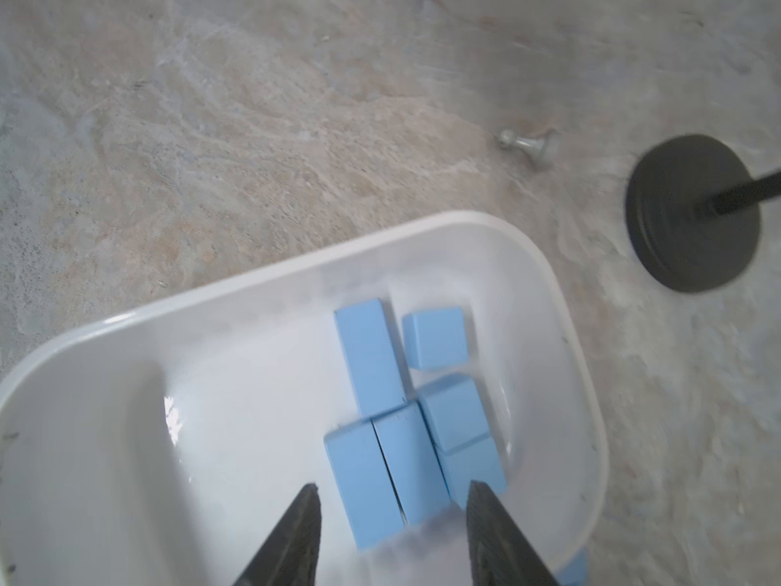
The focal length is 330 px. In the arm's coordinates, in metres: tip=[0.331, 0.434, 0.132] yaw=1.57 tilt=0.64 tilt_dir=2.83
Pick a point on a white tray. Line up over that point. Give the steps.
White tray: pixel (96, 505)
Spot straight below the gripper: (359, 432)
Gap right in the picture: about -0.126 m
Gap up in the picture: about -0.030 m
Picture right, in the arm's axes = (cos(yaw), sin(yaw)) = (cos(1.57), sin(1.57)) = (0.001, 1.000)
Picture up, in the arm's axes = (-sin(yaw), cos(yaw)) = (-1.000, 0.001)
Move = gap right * picture right + gap up * picture up = -0.126 * (0.001, 1.000) + (-0.030) * (-1.000, 0.001) = (0.030, -0.126) m
Target = tip + move = (0.331, 0.434) + (0.030, -0.126) = (0.361, 0.308) m
Length of the move = sqrt(0.030^2 + (-0.126)^2) = 0.130 m
Lined up before the move (within 0.02 m)? 0.130 >= 0.02, so no
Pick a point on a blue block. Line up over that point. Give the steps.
Blue block: pixel (415, 472)
Spot straight below the gripper: (359, 432)
Gap right in the picture: about 0.031 m
Gap up in the picture: about -0.021 m
Picture right, in the arm's axes = (cos(yaw), sin(yaw)) = (cos(1.57), sin(1.57)) = (0.001, 1.000)
Picture up, in the arm's axes = (-sin(yaw), cos(yaw)) = (-1.000, 0.001)
Move = gap right * picture right + gap up * picture up = 0.031 * (0.001, 1.000) + (-0.021) * (-1.000, 0.001) = (0.021, 0.031) m
Target = tip + move = (0.331, 0.434) + (0.021, 0.031) = (0.352, 0.465) m
Length of the move = sqrt(0.021^2 + 0.031^2) = 0.037 m
Lined up before the move (within 0.02 m)? 0.037 >= 0.02, so no
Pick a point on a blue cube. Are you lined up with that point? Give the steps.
Blue cube: pixel (435, 328)
Spot straight below the gripper: (359, 432)
Gap right in the picture: about 0.039 m
Gap up in the picture: about 0.053 m
Picture right, in the arm's axes = (cos(yaw), sin(yaw)) = (cos(1.57), sin(1.57)) = (0.001, 1.000)
Picture up, in the arm's axes = (-sin(yaw), cos(yaw)) = (-1.000, 0.001)
Move = gap right * picture right + gap up * picture up = 0.039 * (0.001, 1.000) + 0.053 * (-1.000, 0.001) = (-0.053, 0.039) m
Target = tip + move = (0.331, 0.434) + (-0.053, 0.039) = (0.278, 0.473) m
Length of the move = sqrt((-0.053)^2 + 0.039^2) = 0.066 m
Lined up (within 0.02 m)? 0.066 >= 0.02, so no
